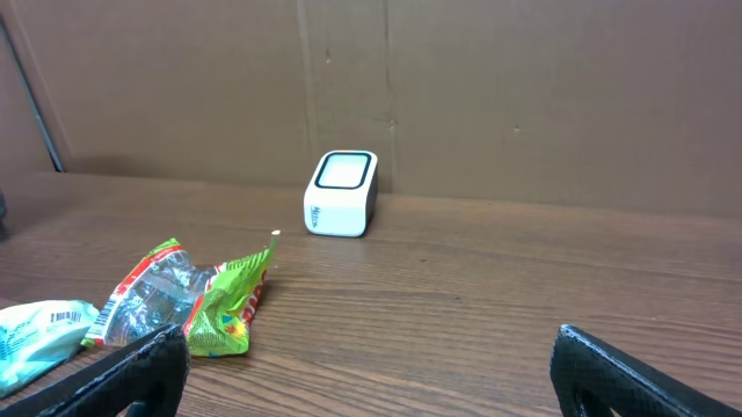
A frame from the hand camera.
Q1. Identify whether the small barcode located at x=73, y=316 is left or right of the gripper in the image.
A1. Left.

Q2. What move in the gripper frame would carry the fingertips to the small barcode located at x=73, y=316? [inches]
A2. Left: 10.8 inches, down: 6.5 inches, forward: 7.8 inches.

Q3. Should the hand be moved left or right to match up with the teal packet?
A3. Left.

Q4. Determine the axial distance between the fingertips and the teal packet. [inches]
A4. Approximately 7.3 inches.

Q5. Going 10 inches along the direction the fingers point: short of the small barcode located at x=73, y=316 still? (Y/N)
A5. N.

